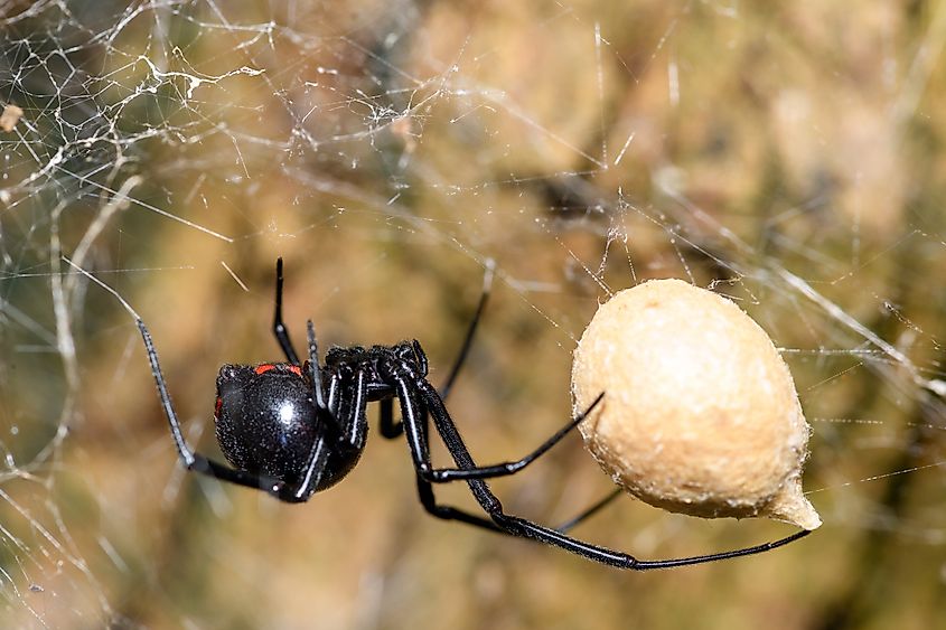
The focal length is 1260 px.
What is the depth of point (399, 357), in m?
0.073
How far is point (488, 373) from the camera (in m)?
0.093
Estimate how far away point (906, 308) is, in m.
0.080
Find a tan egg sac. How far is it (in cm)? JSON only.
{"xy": [693, 405], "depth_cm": 5.6}
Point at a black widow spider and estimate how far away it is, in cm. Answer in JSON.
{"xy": [329, 432], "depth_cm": 7.0}
